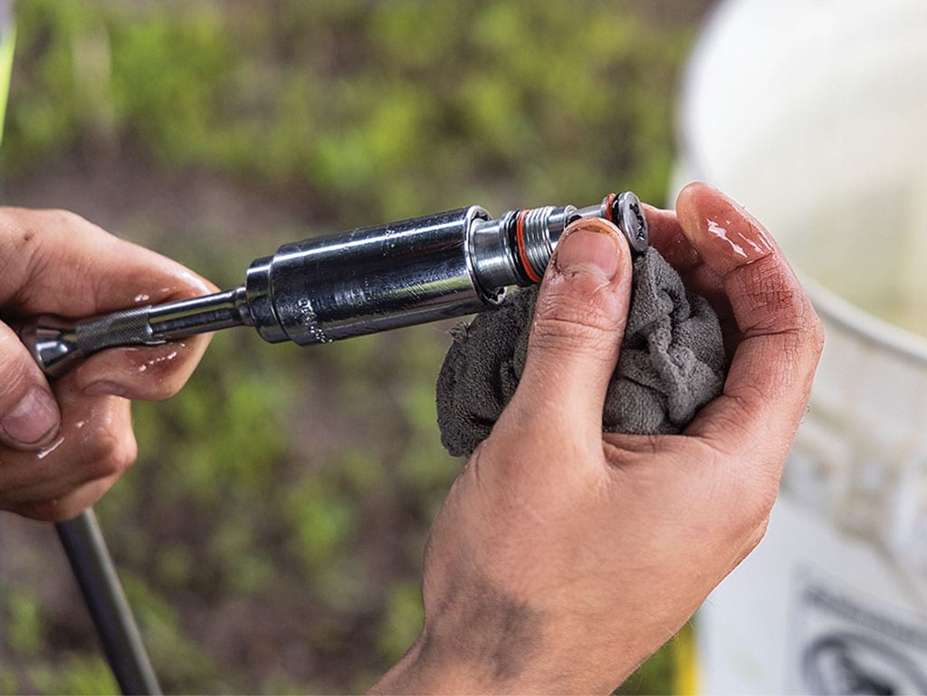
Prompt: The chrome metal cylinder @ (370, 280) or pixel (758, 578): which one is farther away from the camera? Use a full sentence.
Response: Seen from the camera, of the chrome metal cylinder @ (370, 280) and pixel (758, 578) the further one is pixel (758, 578).

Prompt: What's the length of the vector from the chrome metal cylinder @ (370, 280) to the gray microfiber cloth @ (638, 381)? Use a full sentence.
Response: The Euclidean distance from the chrome metal cylinder @ (370, 280) to the gray microfiber cloth @ (638, 381) measures 3.1 inches.

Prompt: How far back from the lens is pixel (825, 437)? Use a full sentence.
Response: The image puts pixel (825, 437) at a depth of 25.2 inches.

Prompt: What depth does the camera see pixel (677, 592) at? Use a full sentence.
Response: Pixel (677, 592) has a depth from the camera of 18.4 inches.

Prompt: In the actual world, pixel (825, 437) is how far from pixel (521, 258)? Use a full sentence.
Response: Between pixel (825, 437) and pixel (521, 258), the distance is 8.6 inches.

